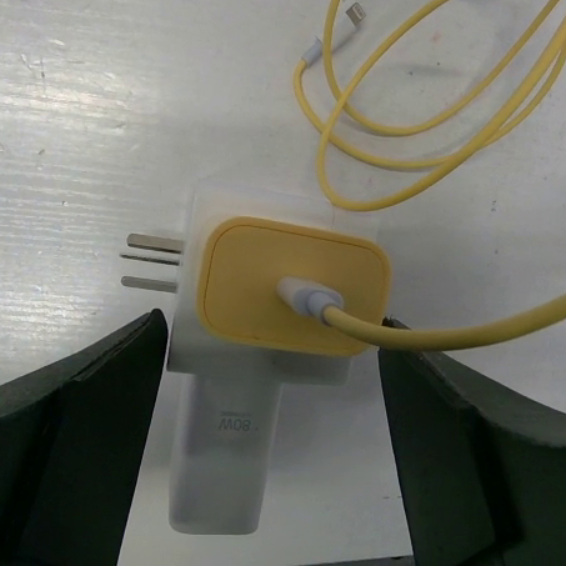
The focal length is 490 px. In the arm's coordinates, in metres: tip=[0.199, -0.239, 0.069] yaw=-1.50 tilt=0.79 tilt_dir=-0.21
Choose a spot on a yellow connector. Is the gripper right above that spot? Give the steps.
Yellow connector: at (251, 253)
Spot straight below the gripper: (239, 292)
Error right in the image ≈ -0.013 m (as if seen from straight overhead; perspective puts the point's pixel right of the landing spot)
Error up in the image ≈ 0.026 m
Image right, in the arm's axes = (cos(yaw), sin(yaw)) = (cos(-1.50), sin(-1.50)) = (0.071, -0.997)
Image up, in the arm's axes = (-sin(yaw), cos(yaw)) = (0.997, 0.071)
Move = error right × image right + error up × image up = -0.013 × (0.071, -0.997) + 0.026 × (0.997, 0.071) = (0.025, 0.015) m
Target = tip + move = (0.199, -0.239) + (0.025, 0.015) = (0.224, -0.224) m
Distance to move = √(0.025² + 0.015²) = 0.029 m
Lined up (within 0.02 m)? 0.029 ≥ 0.02, so no
